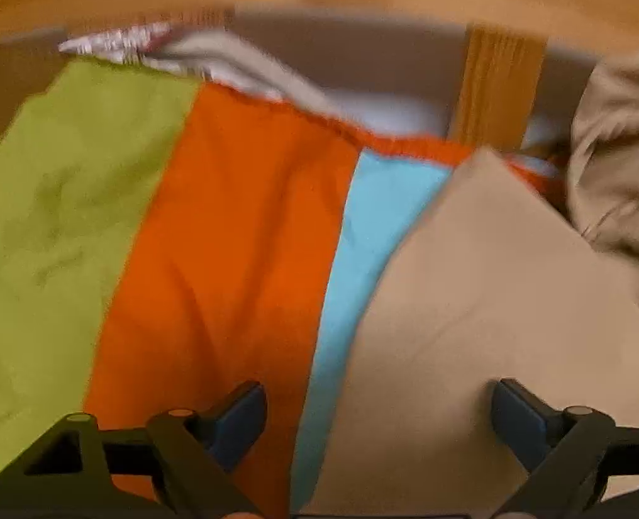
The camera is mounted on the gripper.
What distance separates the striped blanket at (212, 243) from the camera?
Approximately 0.188 metres.
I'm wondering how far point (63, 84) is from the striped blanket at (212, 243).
Approximately 0.105 metres.
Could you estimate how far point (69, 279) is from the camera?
Approximately 0.163 metres.
